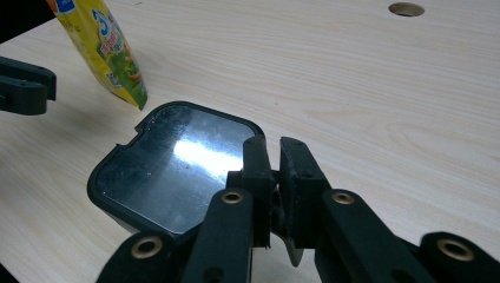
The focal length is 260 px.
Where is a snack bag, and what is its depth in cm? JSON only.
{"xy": [84, 15], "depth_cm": 21.1}
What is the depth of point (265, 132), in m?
0.250
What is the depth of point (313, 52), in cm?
33.2
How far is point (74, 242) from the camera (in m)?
0.194
